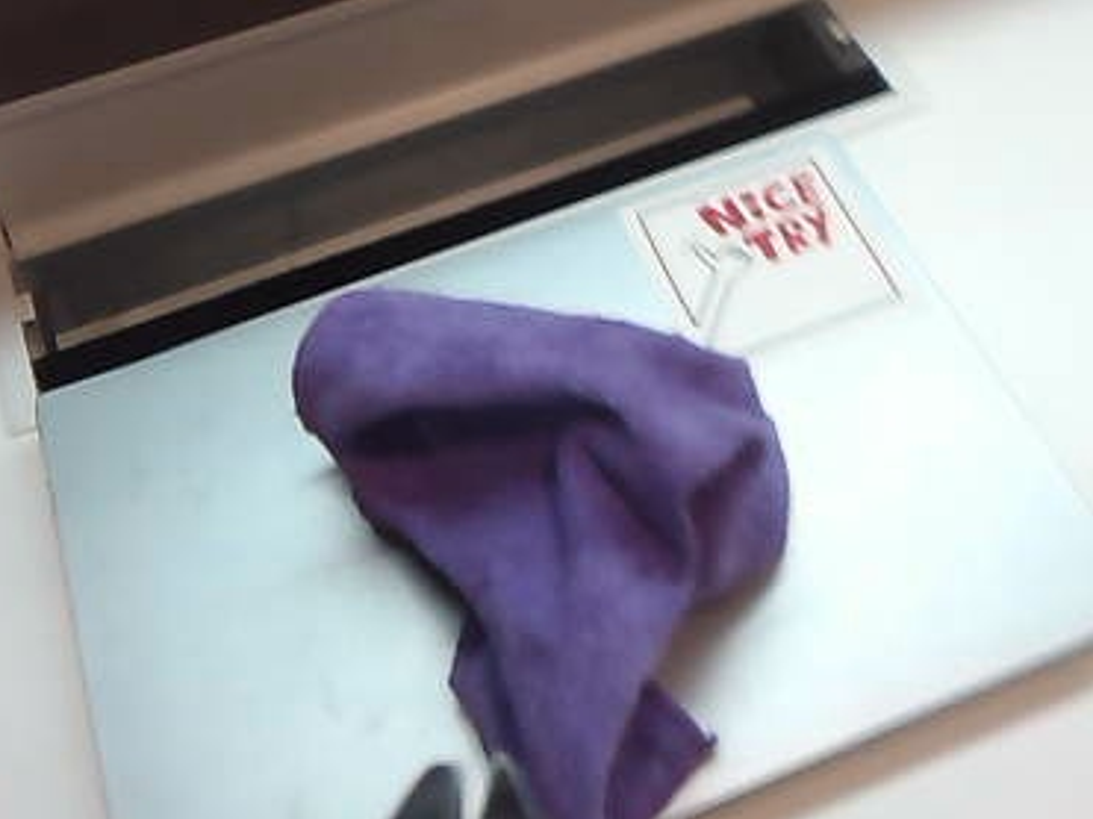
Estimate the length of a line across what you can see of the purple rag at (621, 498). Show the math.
Physical size ≈ 10.1 cm
Edges: (458, 590), (766, 417)
Size in the image = √((766 - 458)² + (590 - 417)²) = 353 px
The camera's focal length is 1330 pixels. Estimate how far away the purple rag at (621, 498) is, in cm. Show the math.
Depth = focal length · physical size / size in the image = 1330 · 10.1 / 353 = 38.1 cm
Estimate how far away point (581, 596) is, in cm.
35.8
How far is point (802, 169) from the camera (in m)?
0.54
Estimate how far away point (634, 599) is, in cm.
36.2
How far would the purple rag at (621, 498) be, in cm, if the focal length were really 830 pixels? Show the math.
Depth = focal length · physical size / size in the image = 830 · 10.1 / 353 = 23.7 cm
